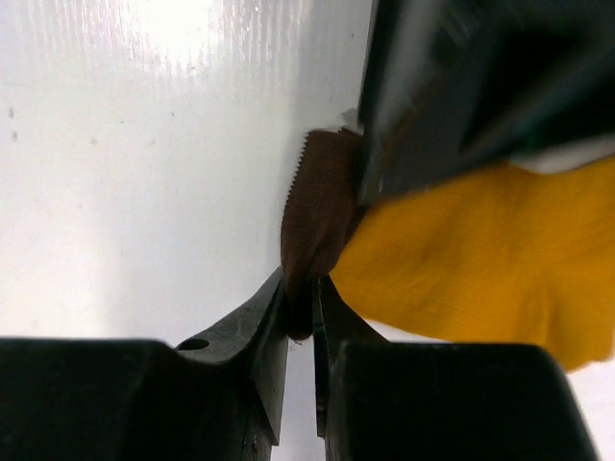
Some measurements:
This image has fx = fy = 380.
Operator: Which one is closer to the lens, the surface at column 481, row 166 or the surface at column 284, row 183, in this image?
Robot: surface at column 481, row 166
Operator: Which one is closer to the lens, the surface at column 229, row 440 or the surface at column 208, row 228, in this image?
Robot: surface at column 229, row 440
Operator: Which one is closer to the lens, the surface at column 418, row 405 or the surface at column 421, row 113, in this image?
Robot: surface at column 418, row 405
